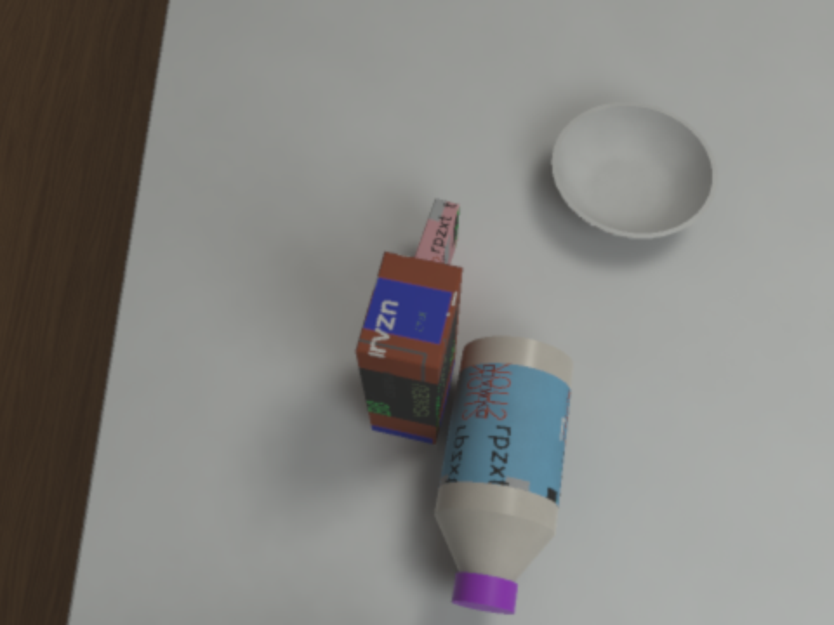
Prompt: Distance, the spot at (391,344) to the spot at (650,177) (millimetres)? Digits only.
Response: 252

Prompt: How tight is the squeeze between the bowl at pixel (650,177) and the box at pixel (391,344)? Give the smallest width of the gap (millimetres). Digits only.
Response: 110

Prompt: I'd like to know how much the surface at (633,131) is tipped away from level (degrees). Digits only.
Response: 49

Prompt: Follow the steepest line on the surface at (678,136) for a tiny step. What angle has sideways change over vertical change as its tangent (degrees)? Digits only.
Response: 31

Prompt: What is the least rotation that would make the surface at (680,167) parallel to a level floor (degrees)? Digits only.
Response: 44

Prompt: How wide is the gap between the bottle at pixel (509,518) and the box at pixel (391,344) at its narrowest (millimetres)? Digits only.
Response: 4

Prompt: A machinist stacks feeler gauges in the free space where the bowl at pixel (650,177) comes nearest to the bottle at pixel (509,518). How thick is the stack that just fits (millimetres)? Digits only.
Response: 90

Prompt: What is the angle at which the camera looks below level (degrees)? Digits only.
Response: 65

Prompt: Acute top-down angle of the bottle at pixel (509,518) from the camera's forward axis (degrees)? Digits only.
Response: 12

